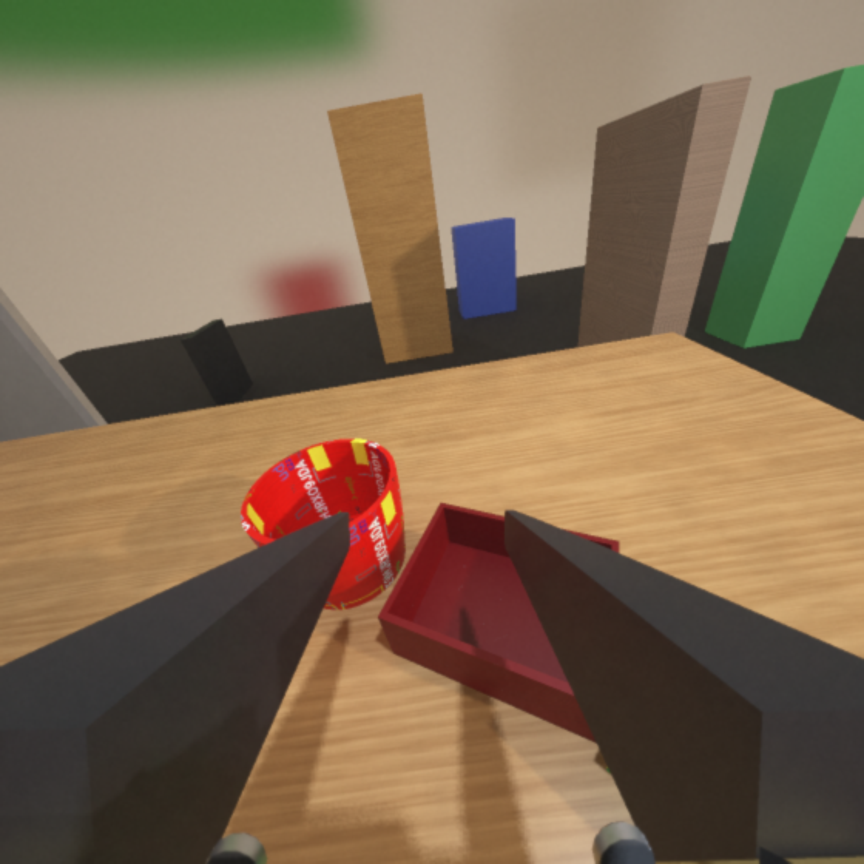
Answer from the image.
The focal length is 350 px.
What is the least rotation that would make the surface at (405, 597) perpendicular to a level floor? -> 1 deg.
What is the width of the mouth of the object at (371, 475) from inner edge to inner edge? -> 104 millimeters.
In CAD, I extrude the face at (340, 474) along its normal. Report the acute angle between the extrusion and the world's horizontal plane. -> 6 deg.
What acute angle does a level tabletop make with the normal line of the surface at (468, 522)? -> 0 deg.
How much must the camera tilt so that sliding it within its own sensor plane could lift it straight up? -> 33 deg.
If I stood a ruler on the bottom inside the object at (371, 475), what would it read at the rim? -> 81 millimeters.
